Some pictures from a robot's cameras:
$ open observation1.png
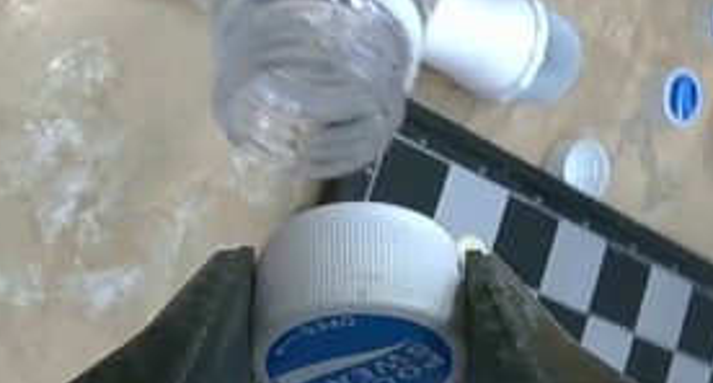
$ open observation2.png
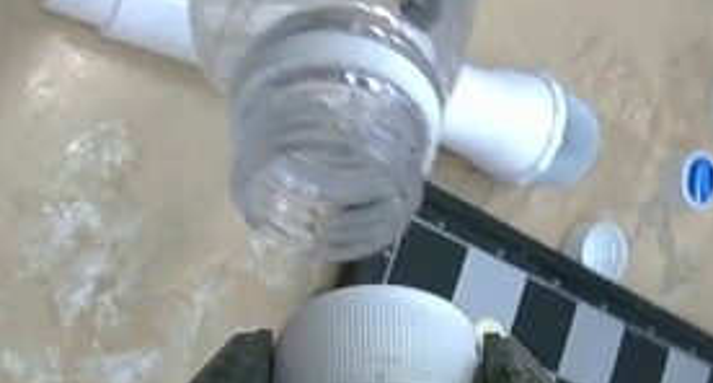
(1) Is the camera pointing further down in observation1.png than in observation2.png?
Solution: Yes
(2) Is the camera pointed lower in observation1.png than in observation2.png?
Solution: Yes
